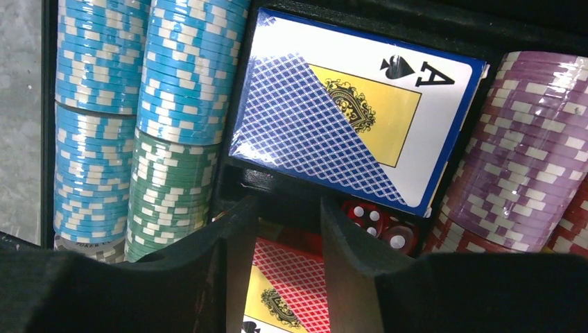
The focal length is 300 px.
distance camera the point at <552, 124>
Use centimetres.
=> around 9.8 centimetres
Say the depth of the point at <413, 122>. Use centimetres.
=> around 11.9 centimetres
Given 7.1 centimetres, is the point at <385, 213> nearer the camera than that?
=> no
Between the point at <385, 213> and the point at <552, 124>, how far is it, in centimetres?
=> around 6.8 centimetres
between the point at <126, 160> and the point at <527, 173> which is further from camera
=> the point at <126, 160>
